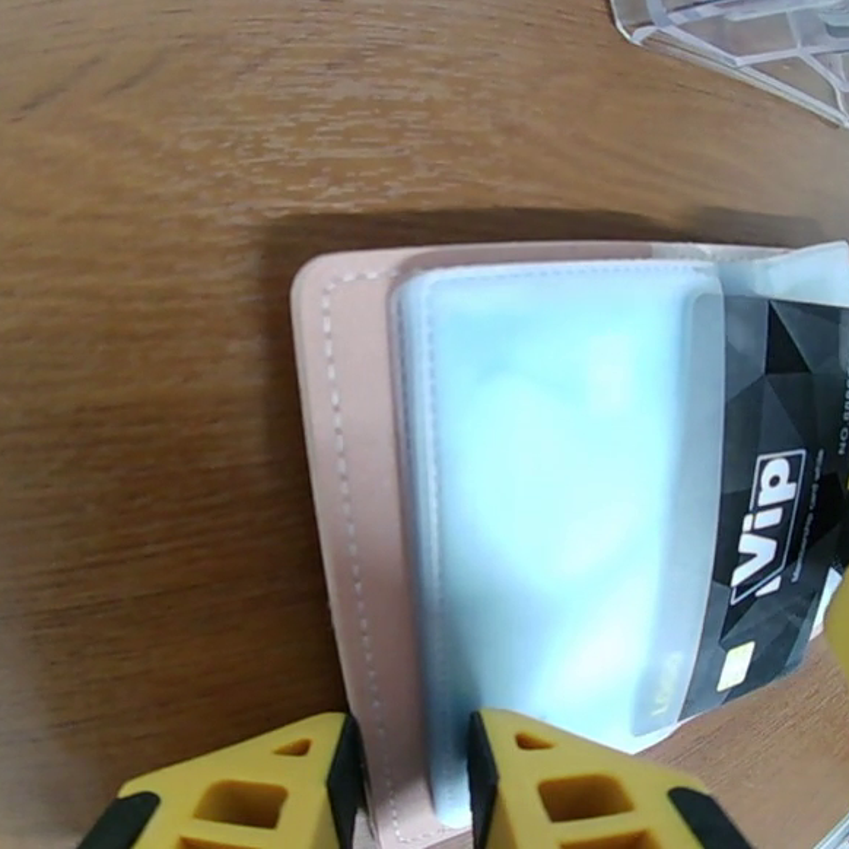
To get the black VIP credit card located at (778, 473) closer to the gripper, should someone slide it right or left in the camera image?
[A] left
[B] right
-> [A] left
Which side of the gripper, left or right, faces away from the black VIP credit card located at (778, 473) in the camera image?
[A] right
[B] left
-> [B] left
